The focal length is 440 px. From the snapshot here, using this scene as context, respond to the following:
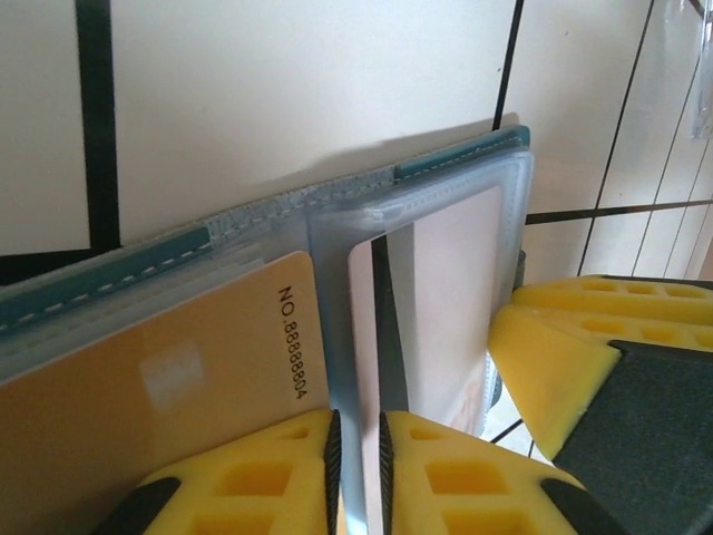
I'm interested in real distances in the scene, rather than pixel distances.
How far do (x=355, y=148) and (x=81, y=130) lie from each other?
0.049 meters

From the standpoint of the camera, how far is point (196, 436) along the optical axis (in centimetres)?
7.0

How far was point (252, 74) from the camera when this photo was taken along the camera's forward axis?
0.231 ft

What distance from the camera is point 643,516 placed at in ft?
0.349

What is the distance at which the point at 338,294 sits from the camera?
8.6cm

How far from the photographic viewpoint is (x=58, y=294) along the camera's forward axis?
2.30 inches

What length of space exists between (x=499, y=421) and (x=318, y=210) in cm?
14.8

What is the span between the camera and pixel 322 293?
0.086 meters

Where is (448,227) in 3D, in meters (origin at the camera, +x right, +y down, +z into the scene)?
(0.023, -0.010, 0.108)

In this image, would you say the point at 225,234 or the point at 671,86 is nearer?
the point at 225,234

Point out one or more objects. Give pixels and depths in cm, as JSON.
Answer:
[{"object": "yellow-orange card", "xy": [167, 390], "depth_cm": 6.5}, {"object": "greyish card", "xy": [446, 290], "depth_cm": 11.1}, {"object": "card holder", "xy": [457, 156], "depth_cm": 11.3}]

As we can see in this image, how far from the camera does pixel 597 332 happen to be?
11.4cm

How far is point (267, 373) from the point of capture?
77 millimetres

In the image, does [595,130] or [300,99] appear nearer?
[300,99]

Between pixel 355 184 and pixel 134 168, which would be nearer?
pixel 134 168

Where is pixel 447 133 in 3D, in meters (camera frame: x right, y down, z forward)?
(0.023, -0.034, 0.109)

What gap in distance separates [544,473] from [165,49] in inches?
3.22

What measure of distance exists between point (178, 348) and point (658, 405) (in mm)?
103
